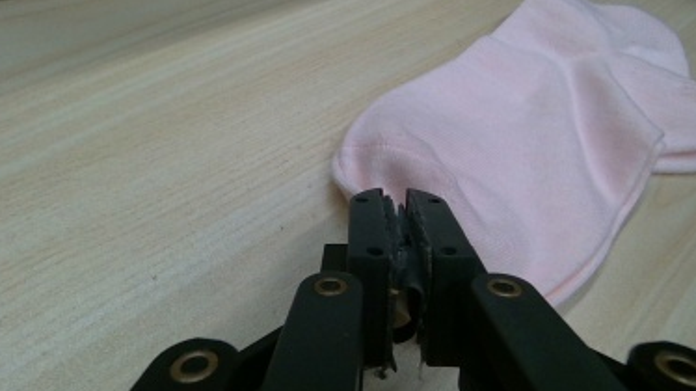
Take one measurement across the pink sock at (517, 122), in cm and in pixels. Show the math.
Actual size ≈ 8.4 cm
Endpoints: (460, 57), (615, 233)
Apparent size = √((615 − 460)² + (233 − 57)²) = 235 px
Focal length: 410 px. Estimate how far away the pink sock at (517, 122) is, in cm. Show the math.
Distance = focal length × actual size / apparent size = 410 × 8.4 / 235 = 14.7 cm
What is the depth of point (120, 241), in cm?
10.4
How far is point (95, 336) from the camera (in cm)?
9.2
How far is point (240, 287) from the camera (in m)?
0.104
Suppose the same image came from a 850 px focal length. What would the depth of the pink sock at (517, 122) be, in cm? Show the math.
Distance = focal length × actual size / apparent size = 850 × 8.4 / 235 = 30.4 cm
